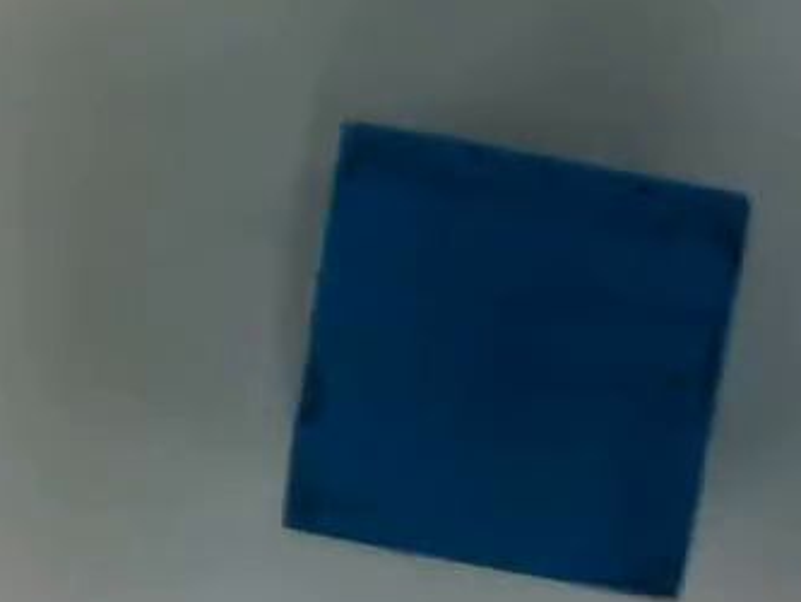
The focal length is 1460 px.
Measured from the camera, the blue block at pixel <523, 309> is 17.6cm away.
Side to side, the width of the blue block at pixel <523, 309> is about 4.9cm.
